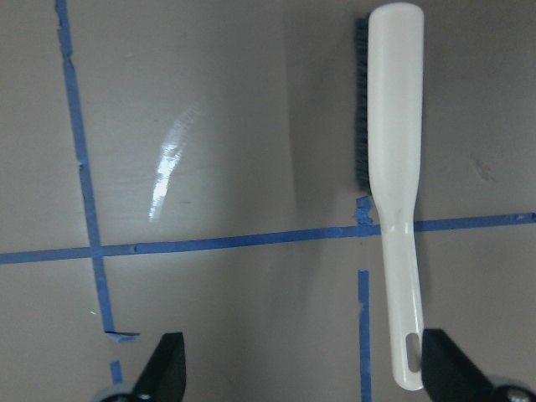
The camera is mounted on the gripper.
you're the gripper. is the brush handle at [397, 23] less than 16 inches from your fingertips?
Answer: Yes.
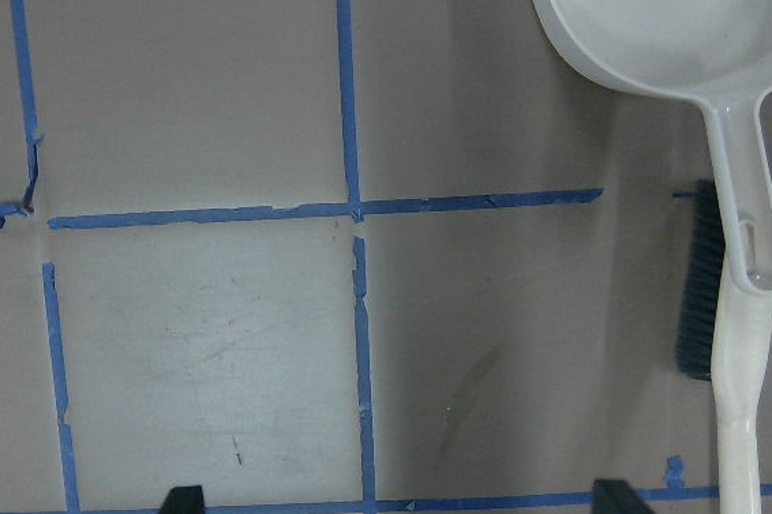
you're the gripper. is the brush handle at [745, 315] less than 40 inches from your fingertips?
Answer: Yes.
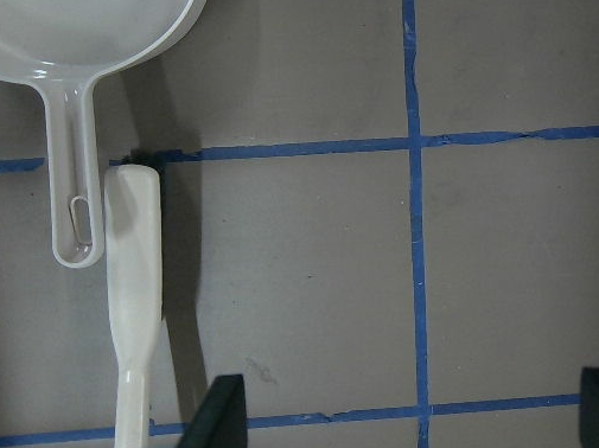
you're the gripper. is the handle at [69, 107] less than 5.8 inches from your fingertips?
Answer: No.
